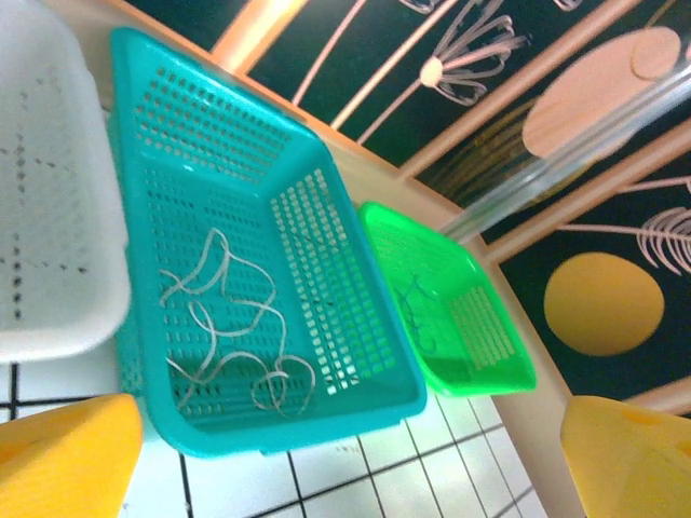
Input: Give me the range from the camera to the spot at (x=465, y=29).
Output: 496mm
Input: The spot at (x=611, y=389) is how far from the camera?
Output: 704mm
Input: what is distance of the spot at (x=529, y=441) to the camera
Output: 760mm
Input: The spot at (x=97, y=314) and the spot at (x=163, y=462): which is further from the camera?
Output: the spot at (x=163, y=462)
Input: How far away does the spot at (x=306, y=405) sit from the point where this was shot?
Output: 404mm
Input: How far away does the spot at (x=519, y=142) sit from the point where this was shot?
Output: 732mm
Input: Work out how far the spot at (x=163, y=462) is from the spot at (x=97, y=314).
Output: 142mm
